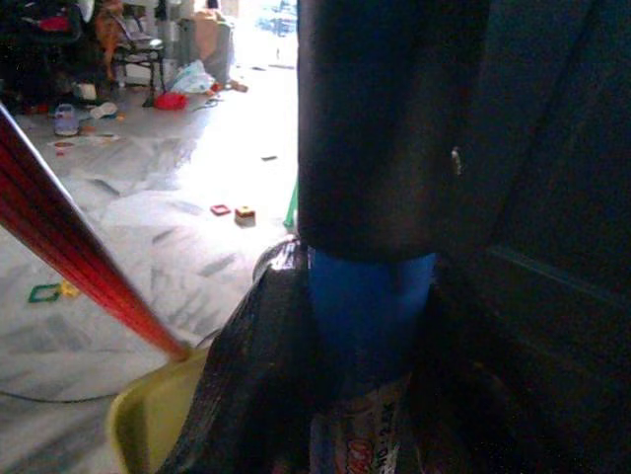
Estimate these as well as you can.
point [600, 219] or point [372, 327] farther away ... point [600, 219]
depth difference (point [170, 270] farther than point [587, 237]) (m) ... 0.882
the blue handle at pixel [367, 307] z distance from camera (m) ... 0.063
point-to-point distance point [600, 219]–the blue handle at pixel [367, 307] (m) ... 0.473
